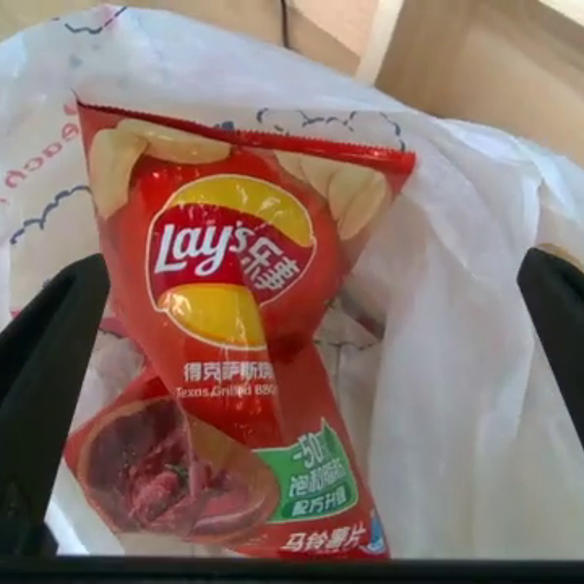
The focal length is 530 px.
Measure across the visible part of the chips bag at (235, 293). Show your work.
Actual size ≈ 16.0 cm
Opposite edges: (219, 544), (246, 131)
Apparent size = √((246 - 219)² + (544 - 131)²) = 414 px
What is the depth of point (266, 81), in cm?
24.7
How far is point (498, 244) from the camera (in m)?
0.26
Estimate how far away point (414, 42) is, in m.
0.35
